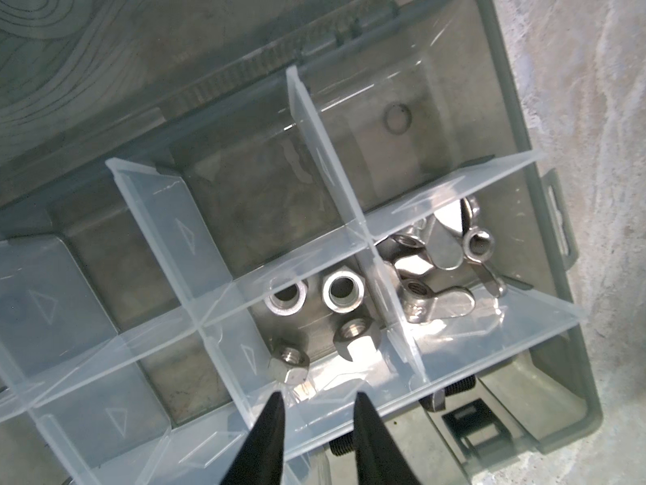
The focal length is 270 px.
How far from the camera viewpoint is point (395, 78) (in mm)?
149

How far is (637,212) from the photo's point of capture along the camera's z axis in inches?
6.78

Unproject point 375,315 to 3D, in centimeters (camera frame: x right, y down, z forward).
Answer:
(3.2, 4.2, 16.7)

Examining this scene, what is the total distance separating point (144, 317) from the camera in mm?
156

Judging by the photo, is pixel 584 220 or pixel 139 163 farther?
pixel 584 220

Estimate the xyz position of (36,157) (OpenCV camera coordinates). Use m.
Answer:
(-0.152, -0.042, 0.143)

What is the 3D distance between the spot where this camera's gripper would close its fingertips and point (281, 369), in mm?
63

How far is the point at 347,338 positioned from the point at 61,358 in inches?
5.30

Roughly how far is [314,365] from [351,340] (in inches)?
1.33

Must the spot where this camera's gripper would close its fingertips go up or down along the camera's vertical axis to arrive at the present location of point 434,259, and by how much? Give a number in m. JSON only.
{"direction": "up", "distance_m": 0.045}

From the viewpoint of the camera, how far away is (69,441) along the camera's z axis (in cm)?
10.9

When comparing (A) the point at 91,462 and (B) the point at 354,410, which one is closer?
(B) the point at 354,410

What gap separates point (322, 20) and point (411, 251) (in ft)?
0.405

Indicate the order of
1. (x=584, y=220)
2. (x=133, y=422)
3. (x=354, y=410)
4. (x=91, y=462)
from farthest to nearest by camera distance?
1. (x=584, y=220)
2. (x=133, y=422)
3. (x=91, y=462)
4. (x=354, y=410)

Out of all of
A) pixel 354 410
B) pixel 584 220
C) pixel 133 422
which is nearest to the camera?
pixel 354 410

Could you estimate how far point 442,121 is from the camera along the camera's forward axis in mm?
154

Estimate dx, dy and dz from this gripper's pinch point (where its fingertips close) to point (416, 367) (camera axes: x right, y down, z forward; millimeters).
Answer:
(41, -5, 19)

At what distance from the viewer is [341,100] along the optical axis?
0.486ft

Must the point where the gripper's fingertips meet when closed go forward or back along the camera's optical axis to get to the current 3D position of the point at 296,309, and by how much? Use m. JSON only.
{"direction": "forward", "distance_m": 0.058}

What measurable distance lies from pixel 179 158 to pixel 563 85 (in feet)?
0.699

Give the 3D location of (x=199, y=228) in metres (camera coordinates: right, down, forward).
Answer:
(-0.064, -0.007, 0.141)

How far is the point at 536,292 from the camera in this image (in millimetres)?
136

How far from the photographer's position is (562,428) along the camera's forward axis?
0.136m

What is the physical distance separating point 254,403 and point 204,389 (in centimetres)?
6.8

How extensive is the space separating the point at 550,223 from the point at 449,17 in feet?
0.295

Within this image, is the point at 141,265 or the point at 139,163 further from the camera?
the point at 141,265

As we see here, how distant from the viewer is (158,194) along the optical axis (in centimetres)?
11.3
